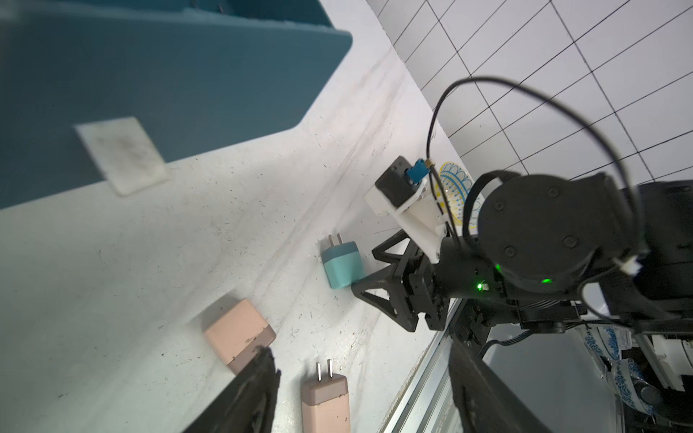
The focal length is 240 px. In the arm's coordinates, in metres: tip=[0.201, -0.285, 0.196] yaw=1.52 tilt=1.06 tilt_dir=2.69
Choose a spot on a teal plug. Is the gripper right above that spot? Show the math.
Teal plug: at (343, 263)
Going straight down, the gripper lands at: (246, 350)
Error right in the picture ≈ 0.086 m
Error up in the picture ≈ 0.084 m
Picture right, in the arm's axes = (cos(yaw), sin(yaw)) = (cos(1.52), sin(1.52)) = (0.051, 0.999)
Picture up, in the arm's axes = (-sin(yaw), cos(yaw)) = (-0.999, 0.051)
Move = error right · picture right + error up · picture up = 0.086 · (0.051, 0.999) + 0.084 · (-0.999, 0.051) = (-0.080, 0.090) m
New position = tip + move = (0.201, -0.285) + (-0.080, 0.090) = (0.121, -0.195) m
Distance to move = √((-0.080)² + 0.090²) = 0.120 m
Lined up (within 0.02 m)? 0.120 ≥ 0.02, so no
